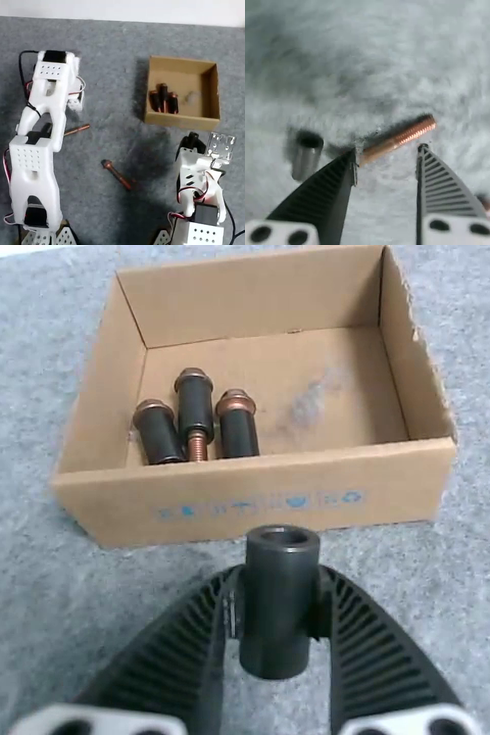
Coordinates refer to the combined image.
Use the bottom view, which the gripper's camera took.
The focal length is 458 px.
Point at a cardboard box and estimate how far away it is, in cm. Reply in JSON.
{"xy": [251, 500], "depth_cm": 18.3}
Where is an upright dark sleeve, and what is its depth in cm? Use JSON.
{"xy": [280, 587], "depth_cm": 11.8}
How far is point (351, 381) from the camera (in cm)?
26.2
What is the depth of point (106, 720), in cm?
6.9
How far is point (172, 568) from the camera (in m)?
0.200
